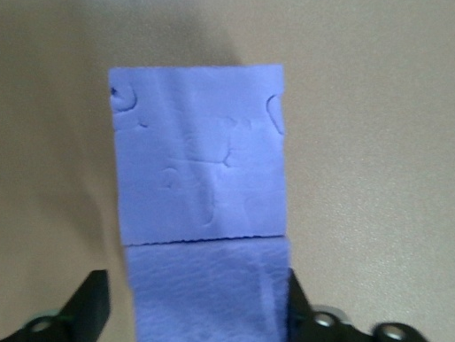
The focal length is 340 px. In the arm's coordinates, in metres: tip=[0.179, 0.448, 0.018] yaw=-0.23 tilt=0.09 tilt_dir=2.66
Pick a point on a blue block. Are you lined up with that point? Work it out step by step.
Blue block: at (210, 299)
Where the gripper would land: (192, 279)
Gap right in the image ≈ 0.013 m
Gap up in the image ≈ 0.011 m, after correcting for the viewing angle (in raw pixels, the point is below the landing spot)
Image right, in the arm's axes = (cos(yaw), sin(yaw)) = (cos(-0.23), sin(-0.23)) = (0.974, -0.228)
Image up, in the arm's axes = (-sin(yaw), cos(yaw)) = (0.228, 0.974)
Move = gap right × image right + gap up × image up = 0.013 × (0.974, -0.228) + 0.011 × (0.228, 0.974) = (0.015, 0.008) m
Goal = tip + move = (0.179, 0.448) + (0.015, 0.008) = (0.194, 0.456) m
Distance to move = √(0.015² + 0.008²) = 0.017 m
Lined up (within 0.02 m)? 0.017 < 0.02, so yes
